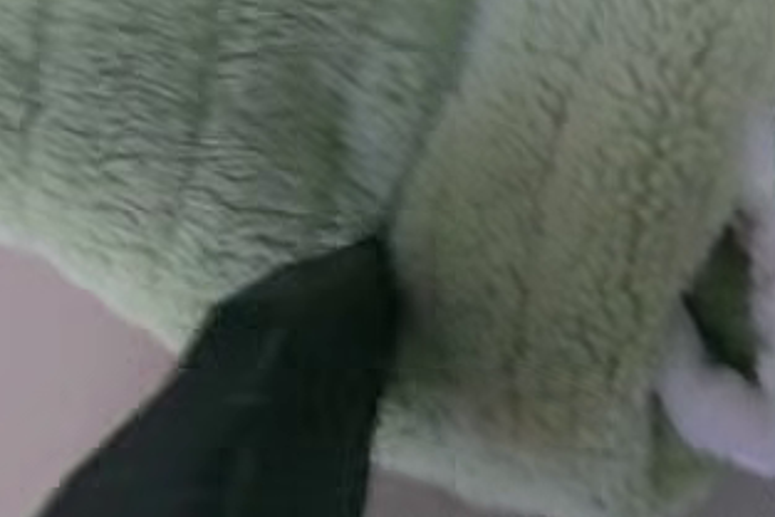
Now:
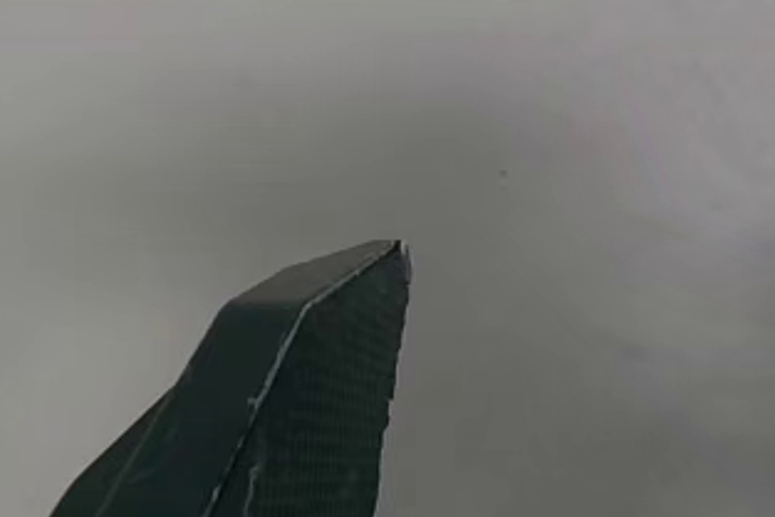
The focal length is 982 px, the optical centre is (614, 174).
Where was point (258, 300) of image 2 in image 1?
on the gripper
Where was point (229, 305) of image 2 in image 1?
on the gripper
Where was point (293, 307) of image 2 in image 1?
on the gripper
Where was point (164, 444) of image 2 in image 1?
on the gripper
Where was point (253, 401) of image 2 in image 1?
on the gripper
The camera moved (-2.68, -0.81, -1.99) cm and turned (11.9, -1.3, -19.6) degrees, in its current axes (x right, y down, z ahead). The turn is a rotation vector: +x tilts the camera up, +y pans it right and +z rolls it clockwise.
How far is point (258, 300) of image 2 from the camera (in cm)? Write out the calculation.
Same point in image 1: it moves with the camera, so can't triangulate
Estimated depth ~ 7.7 cm
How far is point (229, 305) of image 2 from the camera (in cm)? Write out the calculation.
Same point in image 1: it moves with the camera, so can't triangulate
Estimated depth ~ 7.6 cm
